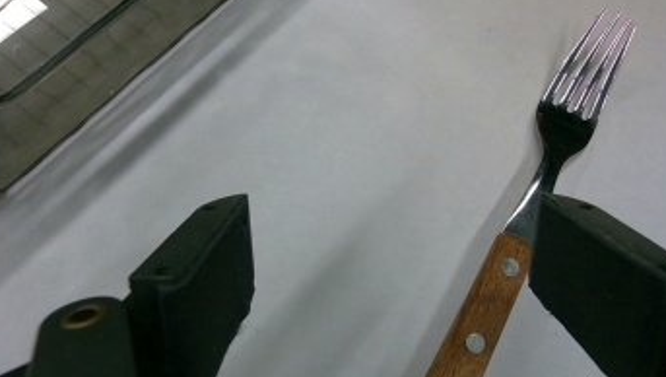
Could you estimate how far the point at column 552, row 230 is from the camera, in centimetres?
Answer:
The camera is 8.7 cm from the point at column 552, row 230.
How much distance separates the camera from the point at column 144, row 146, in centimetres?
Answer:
The point at column 144, row 146 sits about 16.1 cm away.
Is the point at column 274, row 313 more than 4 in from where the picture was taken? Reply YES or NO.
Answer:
YES
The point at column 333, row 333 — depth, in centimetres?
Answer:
That's 13.8 cm.
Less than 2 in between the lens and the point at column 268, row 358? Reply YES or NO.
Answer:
NO
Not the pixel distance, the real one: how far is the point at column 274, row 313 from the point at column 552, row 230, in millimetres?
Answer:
They're about 90 mm apart.
